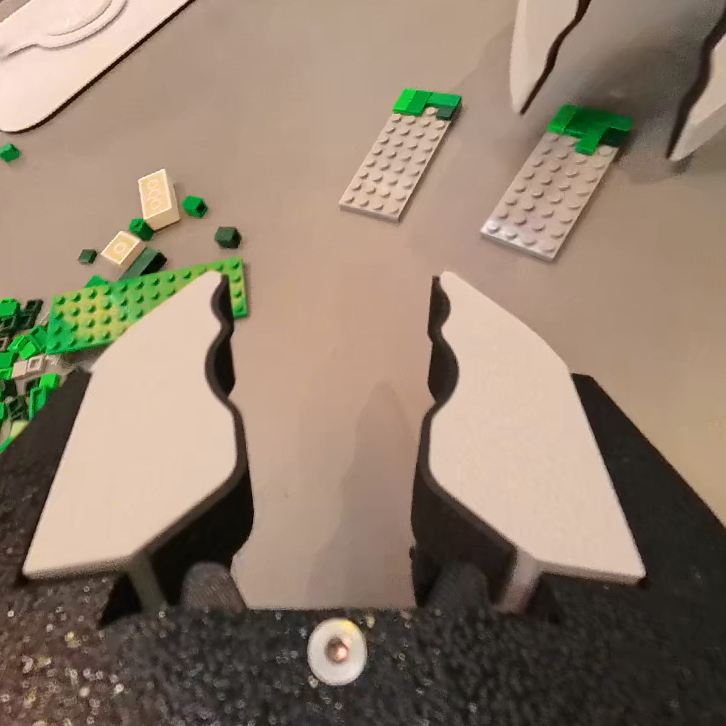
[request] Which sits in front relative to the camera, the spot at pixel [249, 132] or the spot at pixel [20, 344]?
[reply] the spot at pixel [20, 344]
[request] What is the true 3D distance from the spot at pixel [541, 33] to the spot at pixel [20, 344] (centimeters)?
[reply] 27.8 centimetres
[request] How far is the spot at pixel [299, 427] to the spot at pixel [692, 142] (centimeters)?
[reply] 19.3 centimetres
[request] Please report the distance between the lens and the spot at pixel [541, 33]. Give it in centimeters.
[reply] 19.0 centimetres
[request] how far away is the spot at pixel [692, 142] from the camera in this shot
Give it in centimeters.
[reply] 19.5 centimetres
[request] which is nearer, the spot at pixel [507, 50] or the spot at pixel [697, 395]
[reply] the spot at pixel [697, 395]
